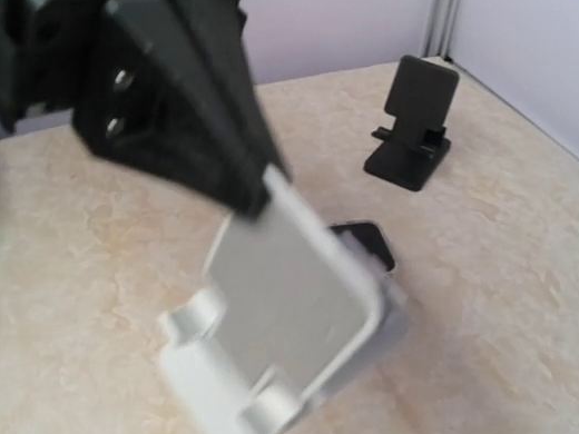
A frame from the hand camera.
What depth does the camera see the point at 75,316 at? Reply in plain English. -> The point at 75,316 sits 456 mm from the camera.
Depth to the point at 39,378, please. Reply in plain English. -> Measured from the camera, the point at 39,378 is 408 mm away.
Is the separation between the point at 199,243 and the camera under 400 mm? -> No.
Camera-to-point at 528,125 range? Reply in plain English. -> The point at 528,125 is at a depth of 744 mm.
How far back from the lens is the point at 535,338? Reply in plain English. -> The image puts the point at 535,338 at a depth of 466 mm.
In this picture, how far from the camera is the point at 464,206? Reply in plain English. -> The range from the camera to the point at 464,206 is 599 mm.
